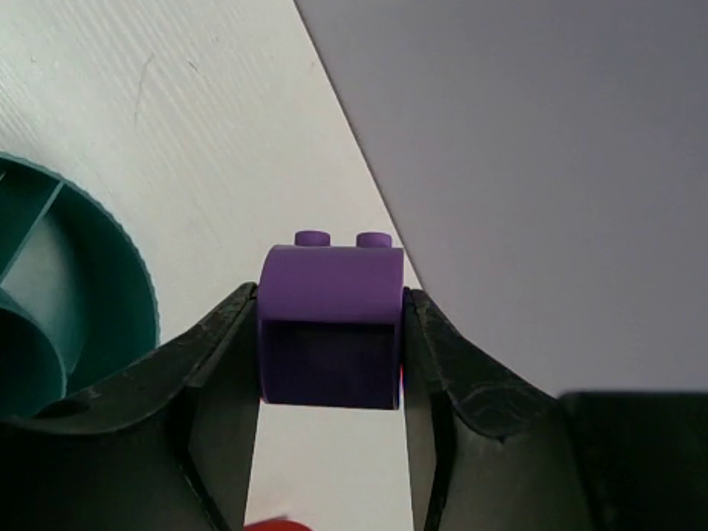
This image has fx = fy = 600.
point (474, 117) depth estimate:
34.0 centimeters
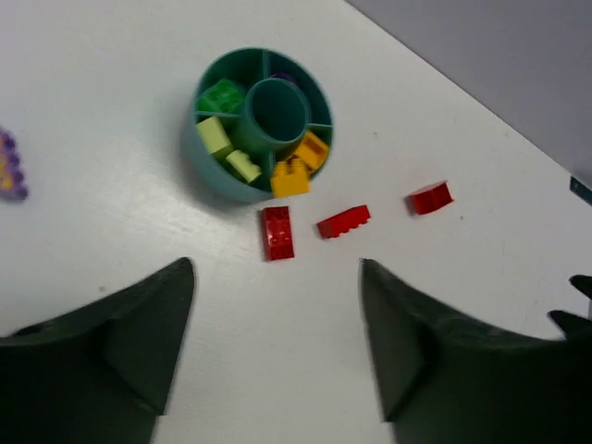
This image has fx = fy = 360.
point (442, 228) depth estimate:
57.2 centimeters
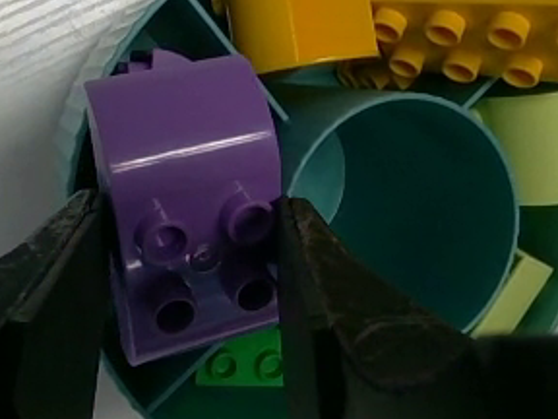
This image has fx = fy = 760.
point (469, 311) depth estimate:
19.0 centimeters
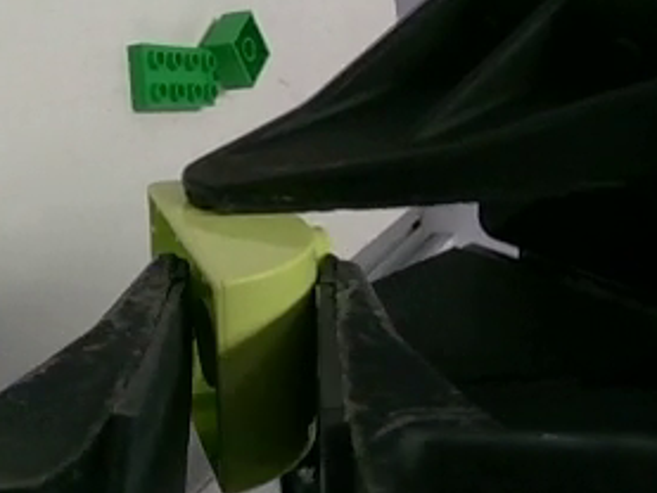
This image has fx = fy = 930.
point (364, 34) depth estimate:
73.1 centimeters
